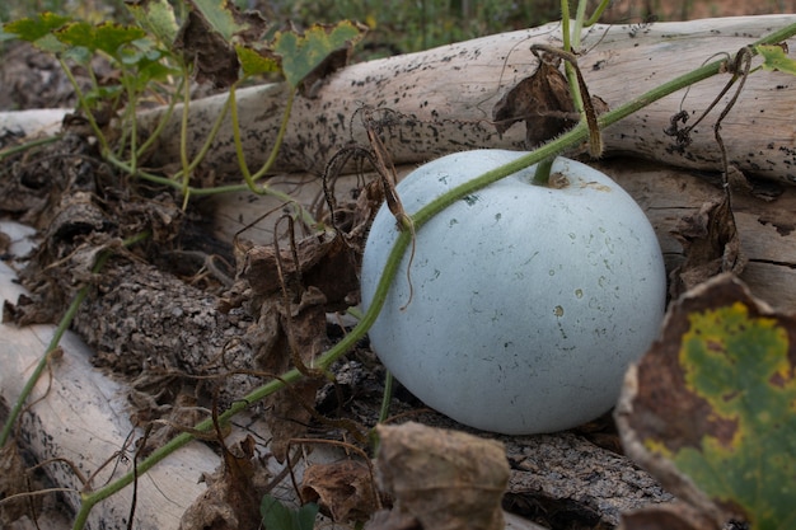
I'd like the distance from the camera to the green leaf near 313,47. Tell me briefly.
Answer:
Estimated at 135.4 centimetres.
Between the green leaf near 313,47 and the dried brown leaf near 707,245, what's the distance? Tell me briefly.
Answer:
~49.7 centimetres
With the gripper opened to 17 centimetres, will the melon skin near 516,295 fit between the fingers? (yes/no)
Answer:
No
